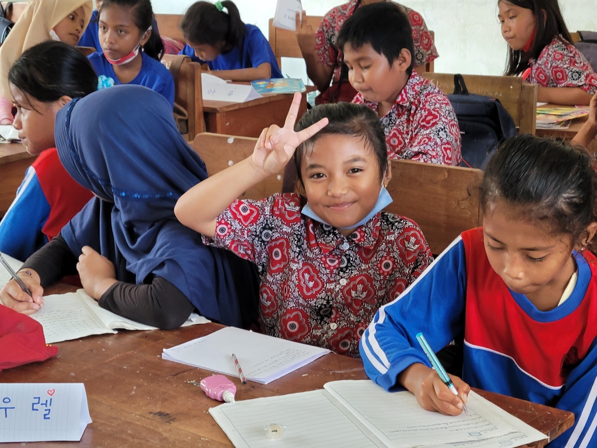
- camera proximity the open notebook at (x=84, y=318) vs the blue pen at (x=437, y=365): the blue pen
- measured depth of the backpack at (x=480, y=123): 7.7 feet
